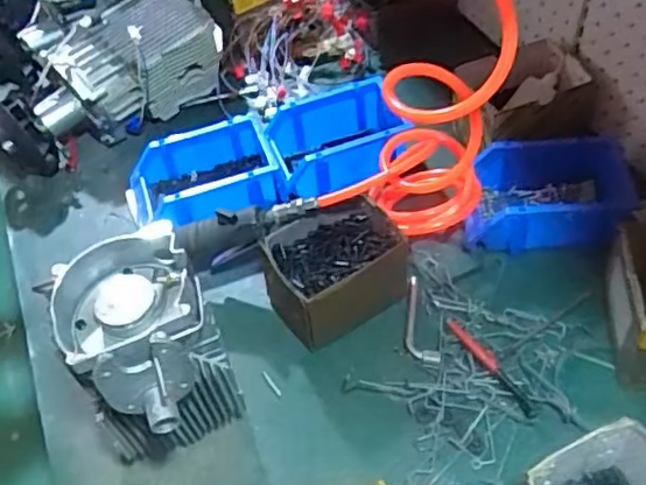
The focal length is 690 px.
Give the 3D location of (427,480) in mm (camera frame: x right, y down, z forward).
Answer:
(97, 222, 639)

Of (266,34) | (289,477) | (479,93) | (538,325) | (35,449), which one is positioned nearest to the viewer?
(479,93)

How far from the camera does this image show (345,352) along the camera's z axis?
740 millimetres

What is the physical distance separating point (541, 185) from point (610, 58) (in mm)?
171

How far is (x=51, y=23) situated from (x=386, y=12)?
1.647 feet

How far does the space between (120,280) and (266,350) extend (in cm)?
22.0

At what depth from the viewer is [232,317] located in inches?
31.26

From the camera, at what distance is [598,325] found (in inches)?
28.49

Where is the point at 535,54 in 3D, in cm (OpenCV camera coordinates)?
(27.1, -23.9, 87.3)

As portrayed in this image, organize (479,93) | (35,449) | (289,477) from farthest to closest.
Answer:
(35,449) > (289,477) > (479,93)

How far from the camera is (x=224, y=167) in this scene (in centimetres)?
90.8

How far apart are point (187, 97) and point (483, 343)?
571 millimetres

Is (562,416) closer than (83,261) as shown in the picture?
No

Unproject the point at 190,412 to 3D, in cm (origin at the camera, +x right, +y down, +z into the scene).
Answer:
(-12.3, 15.7, 63.7)

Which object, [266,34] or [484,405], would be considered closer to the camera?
[484,405]

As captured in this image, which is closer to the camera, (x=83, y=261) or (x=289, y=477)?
(x=83, y=261)

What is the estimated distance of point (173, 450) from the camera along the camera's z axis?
0.682 metres

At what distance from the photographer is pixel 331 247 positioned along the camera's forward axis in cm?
75.7

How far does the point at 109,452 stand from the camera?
693 millimetres

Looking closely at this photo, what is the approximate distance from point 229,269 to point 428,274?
0.238 m

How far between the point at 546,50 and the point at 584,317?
350 mm

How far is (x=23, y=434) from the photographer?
1.523m

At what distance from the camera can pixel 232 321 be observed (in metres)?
0.790
